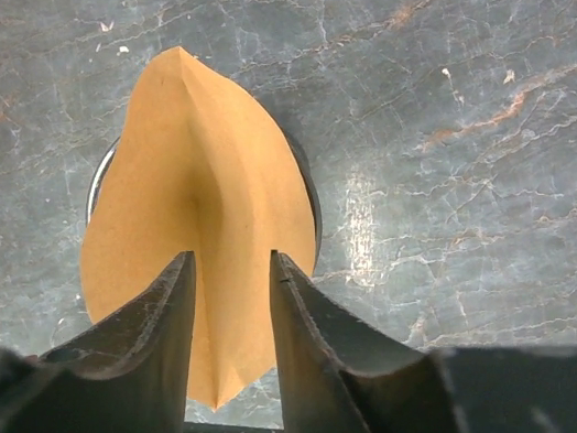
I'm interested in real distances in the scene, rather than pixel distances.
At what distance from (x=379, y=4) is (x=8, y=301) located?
43.5 centimetres

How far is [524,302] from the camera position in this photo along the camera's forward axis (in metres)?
0.420

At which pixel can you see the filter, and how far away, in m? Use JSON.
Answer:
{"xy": [197, 184], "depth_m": 0.174}

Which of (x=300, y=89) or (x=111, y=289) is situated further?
(x=300, y=89)

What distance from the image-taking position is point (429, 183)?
40.5 centimetres

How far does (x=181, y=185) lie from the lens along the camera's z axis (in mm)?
172

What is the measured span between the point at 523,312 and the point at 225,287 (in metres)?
0.335

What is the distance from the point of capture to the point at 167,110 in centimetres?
16.5

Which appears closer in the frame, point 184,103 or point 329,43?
point 184,103

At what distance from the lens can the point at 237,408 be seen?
45.3 cm

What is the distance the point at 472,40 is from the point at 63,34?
0.341 m

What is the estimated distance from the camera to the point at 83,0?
387 millimetres

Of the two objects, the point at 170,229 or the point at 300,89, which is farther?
the point at 300,89

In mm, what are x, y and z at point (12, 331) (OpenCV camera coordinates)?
(-277, 116, 451)

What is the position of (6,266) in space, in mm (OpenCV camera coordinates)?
(-277, 49, 438)

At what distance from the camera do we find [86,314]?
1.453 feet

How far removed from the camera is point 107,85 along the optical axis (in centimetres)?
40.0

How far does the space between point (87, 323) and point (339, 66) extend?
13.01 inches
